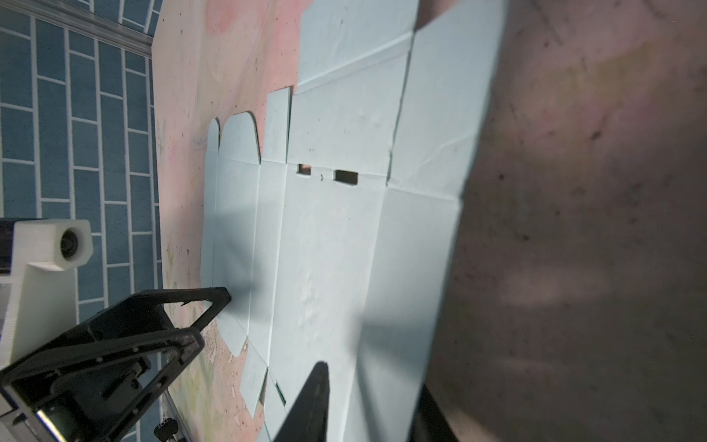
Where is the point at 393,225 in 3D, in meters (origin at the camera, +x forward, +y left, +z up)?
(0.095, -0.013, 0.002)

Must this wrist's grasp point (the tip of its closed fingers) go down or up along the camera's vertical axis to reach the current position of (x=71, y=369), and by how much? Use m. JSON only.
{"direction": "down", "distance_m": 0.019}

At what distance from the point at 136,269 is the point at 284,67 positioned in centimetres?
62.6

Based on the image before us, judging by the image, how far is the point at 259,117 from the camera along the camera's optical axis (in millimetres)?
196

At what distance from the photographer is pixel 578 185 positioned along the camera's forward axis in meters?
0.068

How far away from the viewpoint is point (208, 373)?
0.322 meters

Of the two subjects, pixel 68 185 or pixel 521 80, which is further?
pixel 68 185

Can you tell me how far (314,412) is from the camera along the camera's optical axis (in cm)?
6.9

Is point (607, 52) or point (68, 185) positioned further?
point (68, 185)

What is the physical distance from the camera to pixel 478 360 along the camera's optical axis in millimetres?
87

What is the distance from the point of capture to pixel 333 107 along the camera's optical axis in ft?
0.395

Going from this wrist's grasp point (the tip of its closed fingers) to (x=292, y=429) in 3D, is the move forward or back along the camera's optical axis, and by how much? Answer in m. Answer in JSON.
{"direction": "back", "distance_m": 0.031}

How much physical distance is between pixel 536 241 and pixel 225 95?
11.22 inches

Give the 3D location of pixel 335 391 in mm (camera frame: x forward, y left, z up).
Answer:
(123, 12, -74)

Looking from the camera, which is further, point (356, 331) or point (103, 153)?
point (103, 153)

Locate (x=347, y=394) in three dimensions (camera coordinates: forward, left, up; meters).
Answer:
(0.117, 0.006, -0.071)

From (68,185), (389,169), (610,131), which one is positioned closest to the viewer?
(610,131)

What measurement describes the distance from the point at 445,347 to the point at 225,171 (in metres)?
0.246

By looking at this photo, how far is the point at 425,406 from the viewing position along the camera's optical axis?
0.070m

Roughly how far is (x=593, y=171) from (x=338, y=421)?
137 mm

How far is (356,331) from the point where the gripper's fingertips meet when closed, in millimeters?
19

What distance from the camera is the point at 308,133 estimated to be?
0.454ft

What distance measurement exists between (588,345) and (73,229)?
0.293 m

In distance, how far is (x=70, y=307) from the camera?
0.183m

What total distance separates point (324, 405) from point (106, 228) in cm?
69.5

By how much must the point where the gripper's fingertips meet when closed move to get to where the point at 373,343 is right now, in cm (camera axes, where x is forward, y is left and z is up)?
(1.1, -0.7, 0.6)

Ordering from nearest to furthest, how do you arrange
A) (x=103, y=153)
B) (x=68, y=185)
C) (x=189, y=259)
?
(x=189, y=259), (x=68, y=185), (x=103, y=153)
